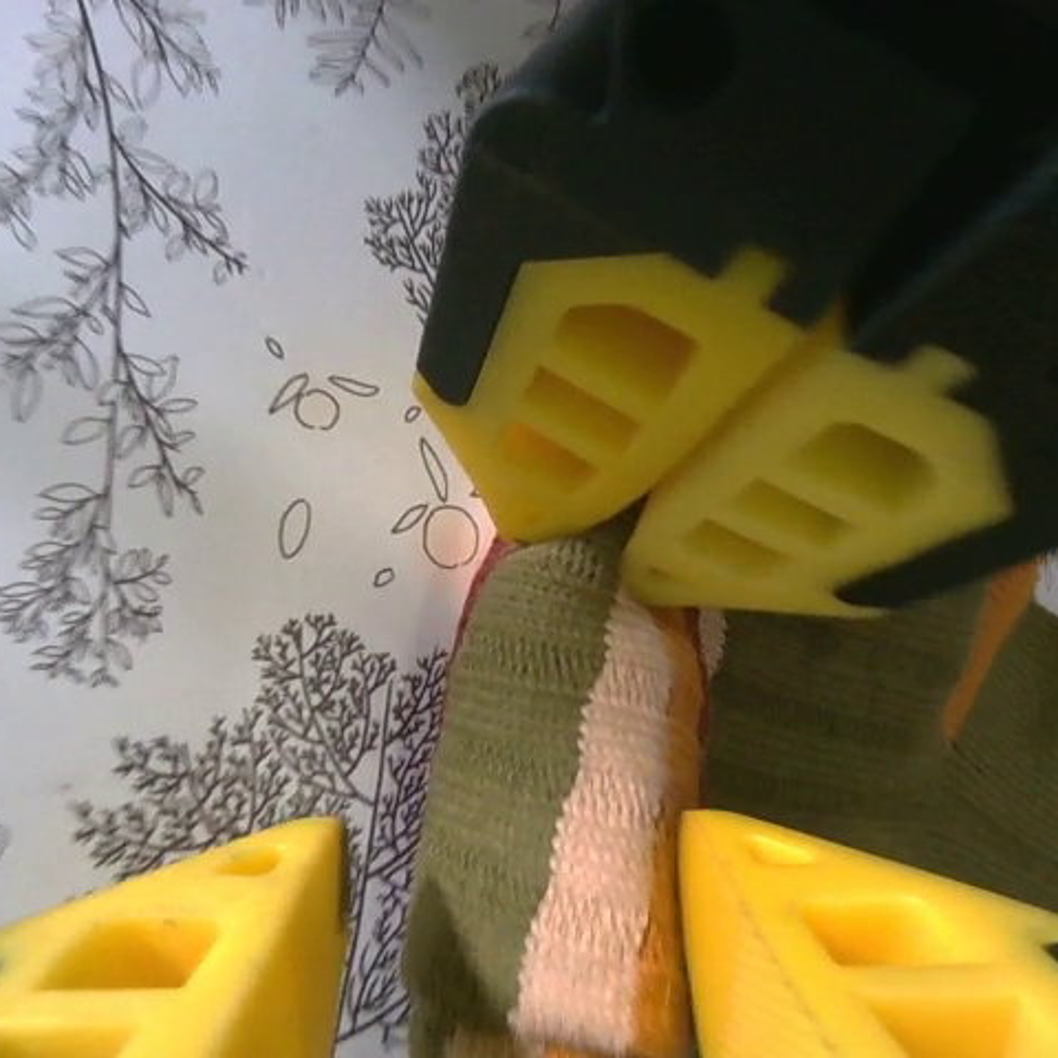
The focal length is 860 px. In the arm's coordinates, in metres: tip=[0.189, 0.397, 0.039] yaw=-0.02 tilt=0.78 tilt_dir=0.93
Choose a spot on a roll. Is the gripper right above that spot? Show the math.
Roll: at (554, 816)
Spot straight below the gripper: (515, 856)
Error right in the picture ≈ 0.003 m
Error up in the picture ≈ 0.004 m
Picture right, in the arm's axes = (cos(yaw), sin(yaw)) = (cos(-0.02), sin(-0.02)) = (1.000, -0.020)
Picture up, in the arm's axes = (-sin(yaw), cos(yaw)) = (0.020, 1.000)
Move = error right * picture right + error up * picture up = 0.003 * (1.000, -0.020) + 0.004 * (0.020, 1.000) = (0.003, 0.004) m
Target = tip + move = (0.189, 0.397) + (0.003, 0.004) = (0.192, 0.401) m
Distance to move = sqrt(0.003^2 + 0.004^2) = 0.005 m
Lined up (within 0.02 m)? 0.005 < 0.02, so yes
